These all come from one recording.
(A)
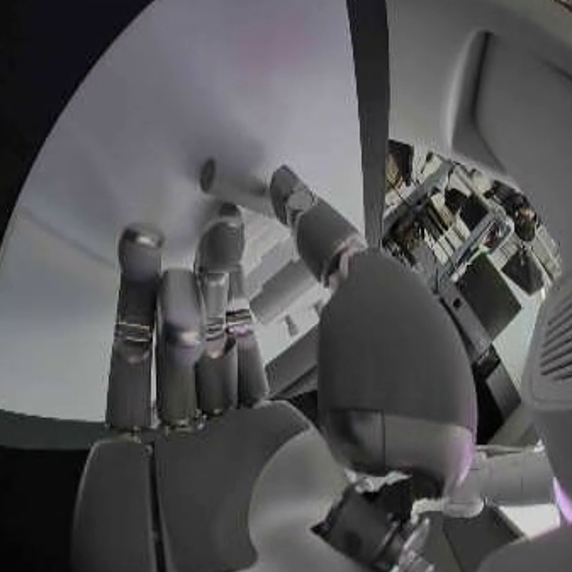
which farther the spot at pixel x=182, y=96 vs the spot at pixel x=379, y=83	spot at pixel x=379, y=83
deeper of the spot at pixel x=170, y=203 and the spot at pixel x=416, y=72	spot at pixel x=416, y=72
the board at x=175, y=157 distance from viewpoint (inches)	3.5
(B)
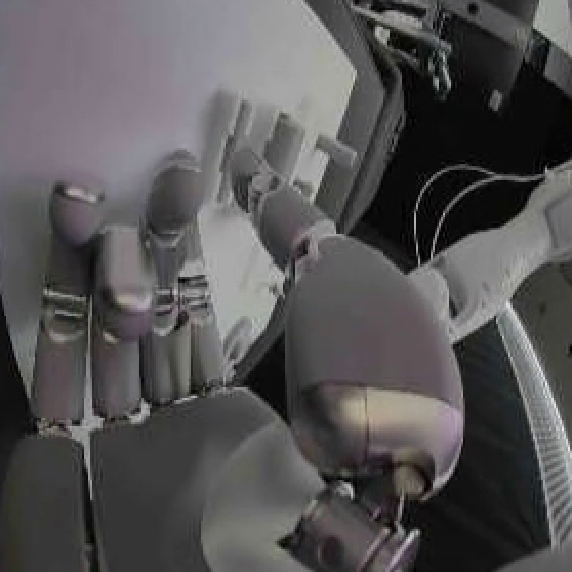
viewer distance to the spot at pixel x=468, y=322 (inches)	15.6
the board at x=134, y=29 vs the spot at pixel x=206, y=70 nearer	board at x=134, y=29
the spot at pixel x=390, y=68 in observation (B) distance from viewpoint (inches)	32.5
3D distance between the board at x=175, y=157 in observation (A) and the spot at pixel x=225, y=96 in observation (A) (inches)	1.2
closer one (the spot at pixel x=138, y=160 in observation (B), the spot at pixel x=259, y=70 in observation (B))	spot at pixel x=138, y=160 in observation (B)
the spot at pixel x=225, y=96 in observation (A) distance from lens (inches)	3.2
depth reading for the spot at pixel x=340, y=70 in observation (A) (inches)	3.9
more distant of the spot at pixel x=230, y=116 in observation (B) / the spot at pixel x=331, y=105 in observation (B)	spot at pixel x=331, y=105 in observation (B)
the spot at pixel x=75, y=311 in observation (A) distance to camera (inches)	3.9
